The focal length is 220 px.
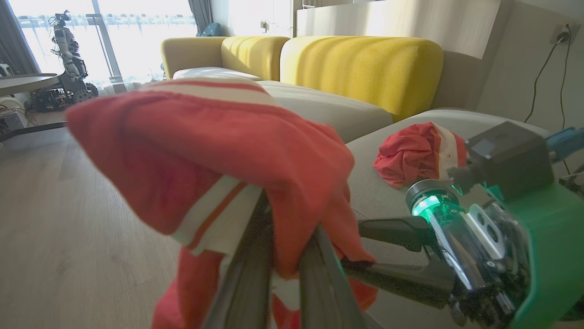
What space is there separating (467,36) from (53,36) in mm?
3351

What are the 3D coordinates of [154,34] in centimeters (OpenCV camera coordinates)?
(-184.2, -167.1, 297.5)

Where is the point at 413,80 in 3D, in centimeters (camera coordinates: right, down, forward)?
(57.9, -36.3, 105.0)

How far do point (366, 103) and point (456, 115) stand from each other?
405 mm

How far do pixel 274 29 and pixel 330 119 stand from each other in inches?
66.49

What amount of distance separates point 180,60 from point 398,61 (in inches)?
90.98

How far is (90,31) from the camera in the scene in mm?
2550

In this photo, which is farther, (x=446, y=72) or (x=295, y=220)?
(x=446, y=72)

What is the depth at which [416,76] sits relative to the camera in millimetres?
1043

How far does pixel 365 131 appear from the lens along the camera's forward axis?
3.295 ft

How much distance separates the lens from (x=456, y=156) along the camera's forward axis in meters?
0.443

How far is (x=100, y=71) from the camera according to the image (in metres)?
2.729

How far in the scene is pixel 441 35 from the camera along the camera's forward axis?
1104 mm

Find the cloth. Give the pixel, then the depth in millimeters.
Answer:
[219, 151], 71 millimeters

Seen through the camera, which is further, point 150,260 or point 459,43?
point 459,43

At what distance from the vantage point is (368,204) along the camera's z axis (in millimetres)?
484

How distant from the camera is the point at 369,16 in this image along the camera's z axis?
1.392 m

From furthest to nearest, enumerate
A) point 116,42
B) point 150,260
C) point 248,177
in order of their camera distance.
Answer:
point 116,42
point 150,260
point 248,177
